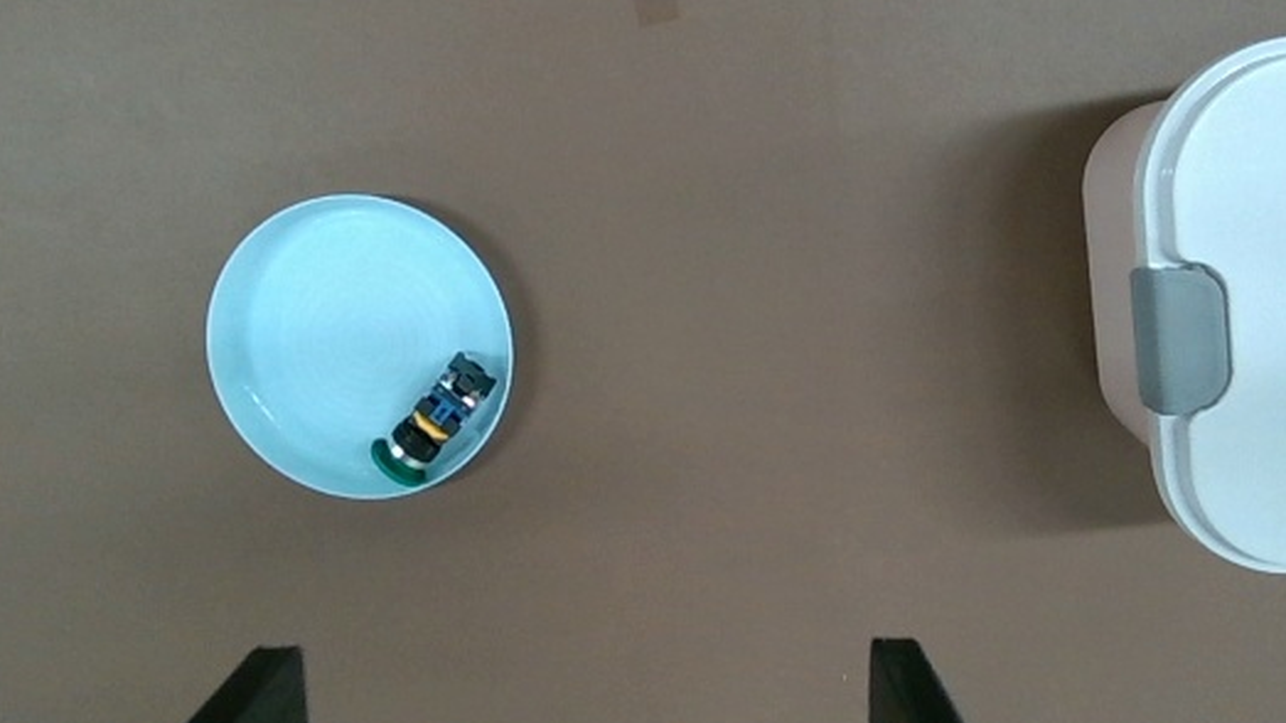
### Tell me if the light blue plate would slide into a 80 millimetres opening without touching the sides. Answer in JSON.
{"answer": false}

